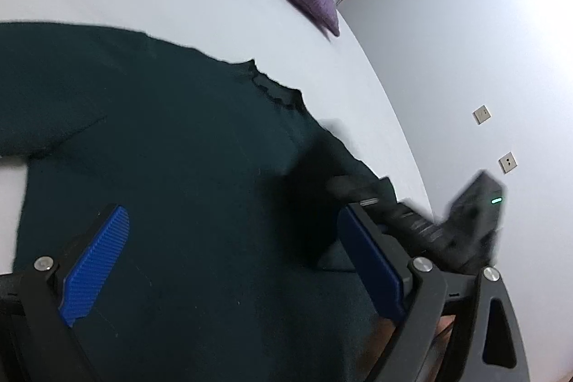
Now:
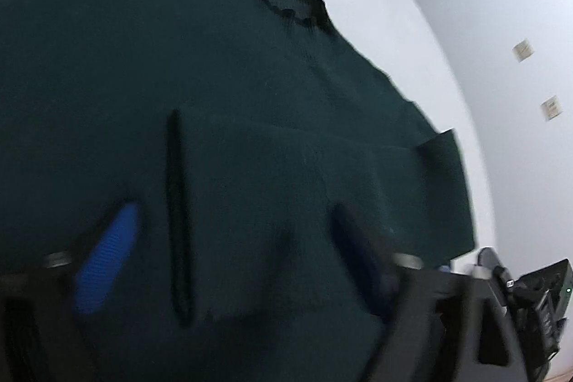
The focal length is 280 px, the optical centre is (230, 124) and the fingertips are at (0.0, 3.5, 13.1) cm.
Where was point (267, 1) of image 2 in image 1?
[266, 92]
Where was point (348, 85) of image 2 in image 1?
[313, 147]
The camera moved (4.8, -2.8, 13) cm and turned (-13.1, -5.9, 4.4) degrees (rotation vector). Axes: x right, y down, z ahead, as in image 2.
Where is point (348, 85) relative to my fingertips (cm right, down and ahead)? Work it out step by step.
In image 1: (313, 147)
Lens distortion: too large to triangulate
Depth ≈ 22.5 cm
Right of the camera ≈ 10.2 cm
Down from the camera ≈ -3.4 cm
From the fingertips = (right, down, depth) - fingertips = (10.2, -3.4, 22.5) - (0.0, 3.5, 13.1) = (10.2, -6.9, 9.4) cm
Is that point where the fingertips would close? no
